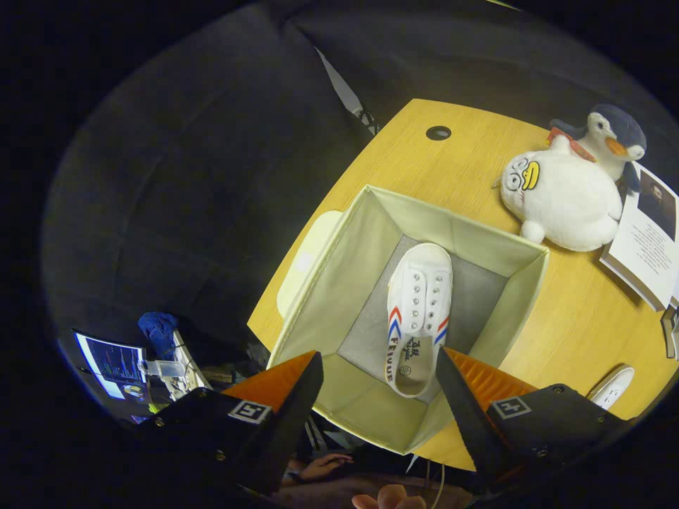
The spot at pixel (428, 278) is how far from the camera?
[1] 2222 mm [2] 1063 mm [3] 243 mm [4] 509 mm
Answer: 3
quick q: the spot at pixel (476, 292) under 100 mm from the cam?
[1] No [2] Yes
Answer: 1
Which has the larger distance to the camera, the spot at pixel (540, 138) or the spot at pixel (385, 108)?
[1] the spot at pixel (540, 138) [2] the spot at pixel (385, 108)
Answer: 2
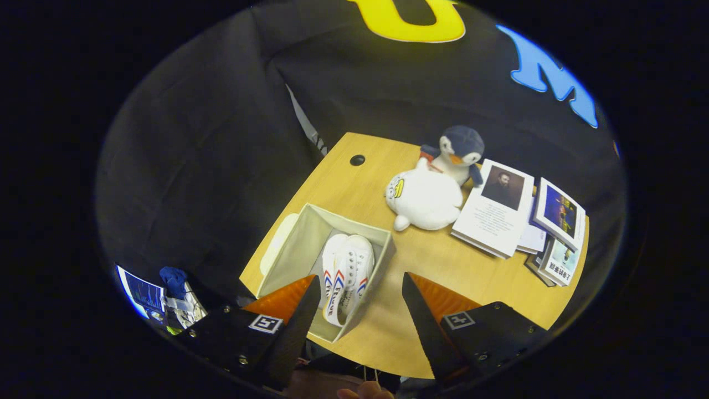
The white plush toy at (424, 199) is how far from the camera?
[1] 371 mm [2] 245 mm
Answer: 1
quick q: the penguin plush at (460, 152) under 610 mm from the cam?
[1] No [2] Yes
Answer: 2
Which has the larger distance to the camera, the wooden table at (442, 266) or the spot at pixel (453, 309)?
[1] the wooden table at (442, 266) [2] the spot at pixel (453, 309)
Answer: 1
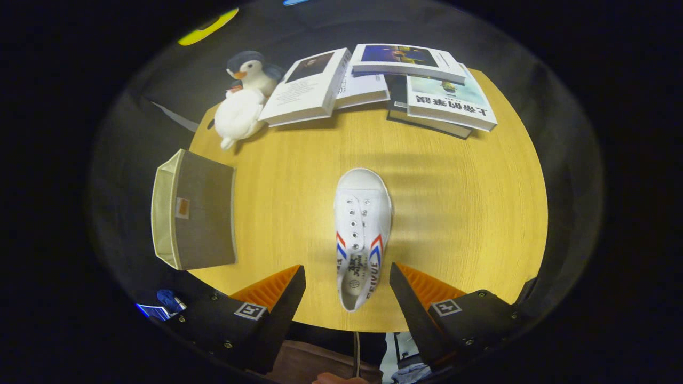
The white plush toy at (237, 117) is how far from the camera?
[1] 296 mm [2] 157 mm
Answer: 1
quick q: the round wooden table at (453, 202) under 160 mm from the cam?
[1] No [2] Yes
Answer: 1
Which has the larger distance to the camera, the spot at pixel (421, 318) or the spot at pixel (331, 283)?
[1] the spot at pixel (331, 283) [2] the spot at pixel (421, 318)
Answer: 1
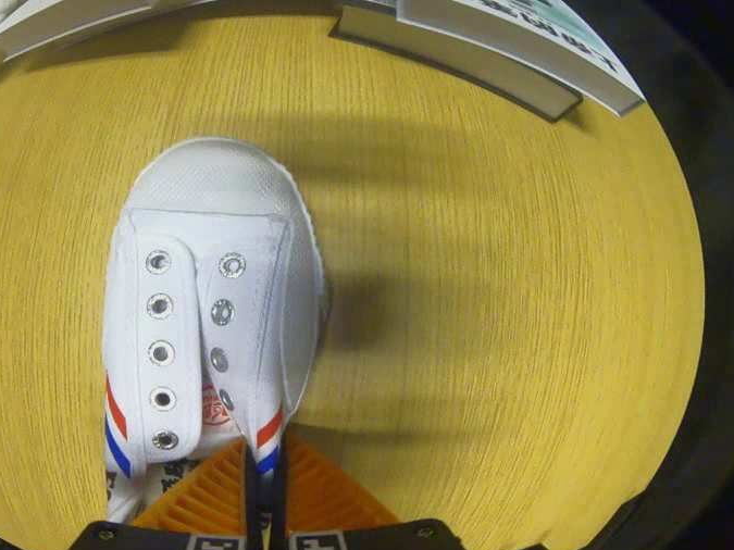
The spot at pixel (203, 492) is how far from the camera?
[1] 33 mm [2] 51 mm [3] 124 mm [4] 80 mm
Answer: 4
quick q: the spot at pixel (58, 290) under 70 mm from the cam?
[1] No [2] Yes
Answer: 1
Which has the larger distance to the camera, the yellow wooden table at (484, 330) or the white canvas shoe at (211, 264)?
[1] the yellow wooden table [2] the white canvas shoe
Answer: 1
